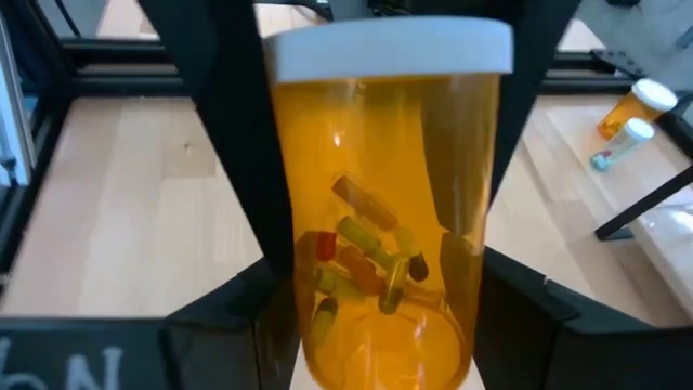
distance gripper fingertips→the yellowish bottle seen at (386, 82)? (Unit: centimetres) roughly 7 cm
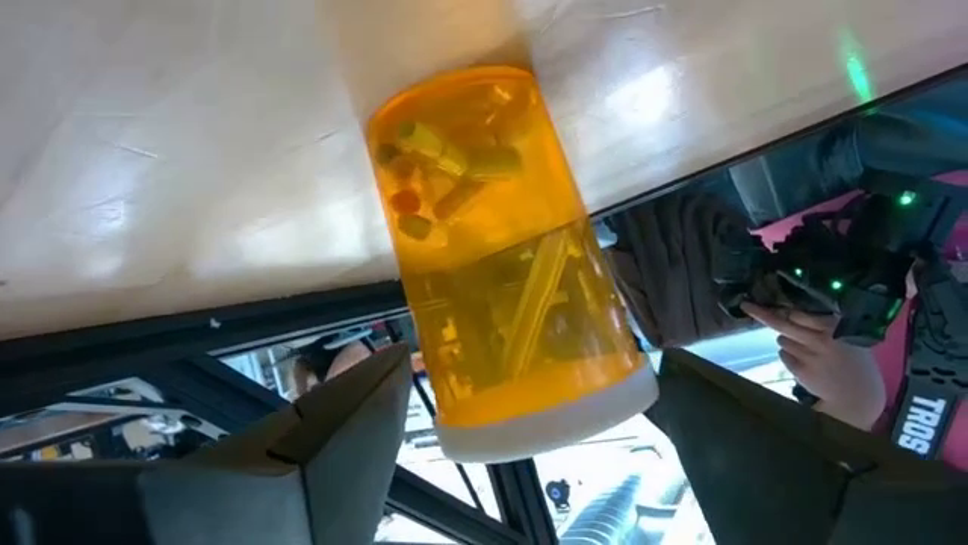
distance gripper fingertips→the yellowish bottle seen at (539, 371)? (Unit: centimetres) roughly 3 cm
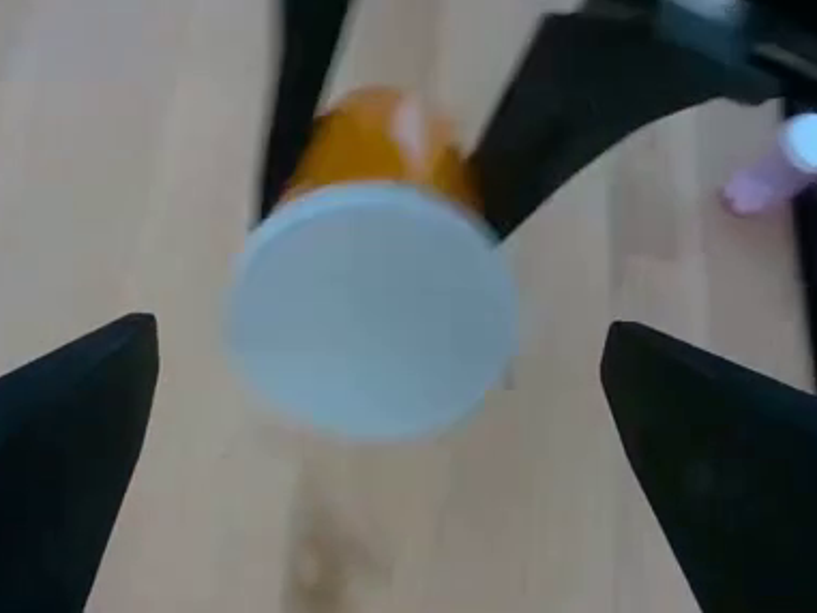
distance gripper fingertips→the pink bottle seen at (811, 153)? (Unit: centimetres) roughly 28 cm
